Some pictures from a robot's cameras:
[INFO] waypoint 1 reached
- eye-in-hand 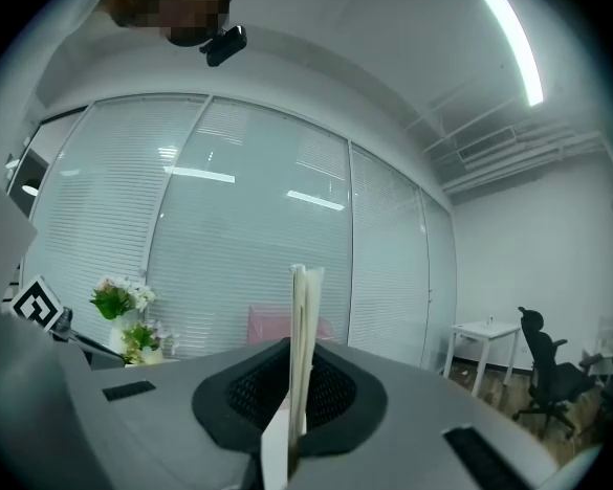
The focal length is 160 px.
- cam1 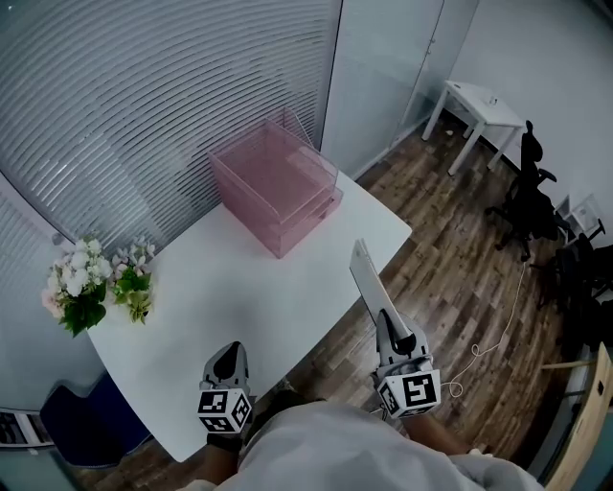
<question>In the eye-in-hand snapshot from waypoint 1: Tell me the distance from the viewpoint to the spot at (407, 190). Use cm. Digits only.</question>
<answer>171.2</answer>
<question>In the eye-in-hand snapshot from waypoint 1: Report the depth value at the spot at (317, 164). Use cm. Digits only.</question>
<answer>106.0</answer>
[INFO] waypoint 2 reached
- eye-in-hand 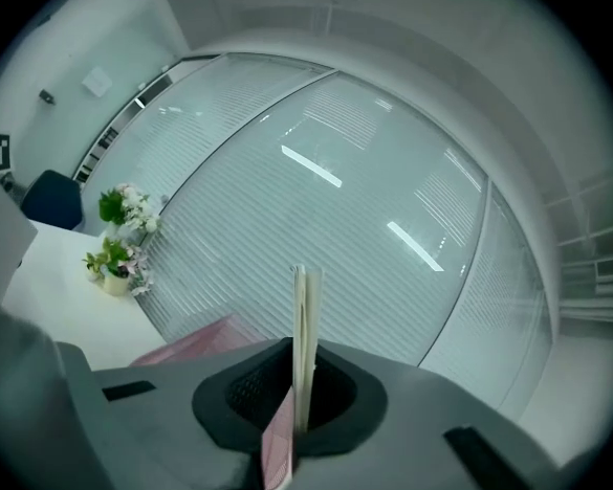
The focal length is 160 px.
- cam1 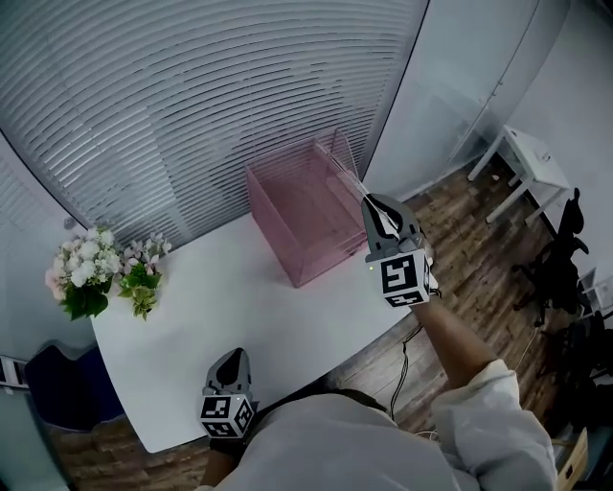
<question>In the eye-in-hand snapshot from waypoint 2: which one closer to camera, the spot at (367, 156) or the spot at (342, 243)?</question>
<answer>spot at (342, 243)</answer>
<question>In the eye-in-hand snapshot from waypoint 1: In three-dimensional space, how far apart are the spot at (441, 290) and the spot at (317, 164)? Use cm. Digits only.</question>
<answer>217.0</answer>
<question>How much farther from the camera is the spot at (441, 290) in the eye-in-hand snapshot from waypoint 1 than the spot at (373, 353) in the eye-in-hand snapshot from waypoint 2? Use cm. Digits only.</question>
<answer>128.9</answer>
